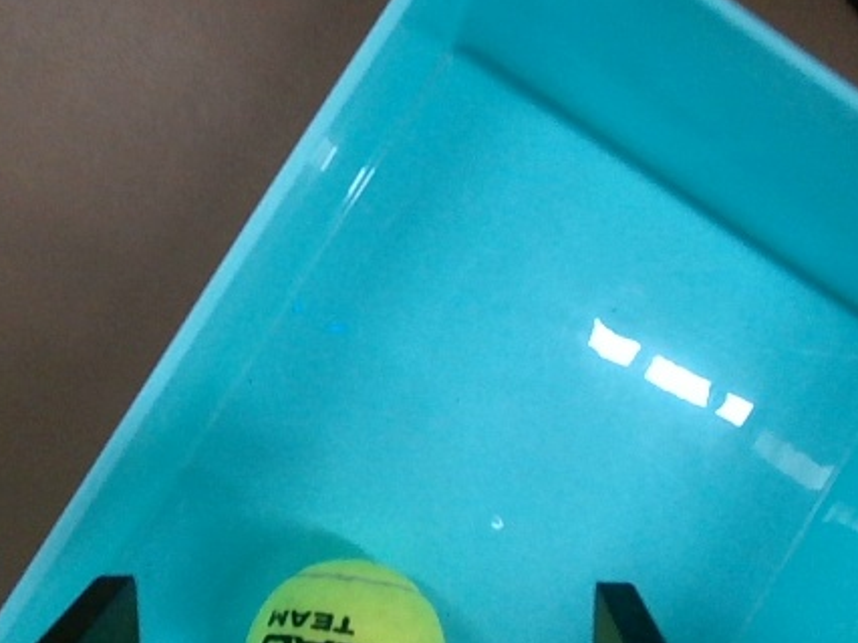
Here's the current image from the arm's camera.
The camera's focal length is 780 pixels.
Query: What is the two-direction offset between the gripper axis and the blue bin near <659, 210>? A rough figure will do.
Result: right 101 mm; up 84 mm
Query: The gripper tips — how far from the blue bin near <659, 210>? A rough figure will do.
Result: ~190 mm
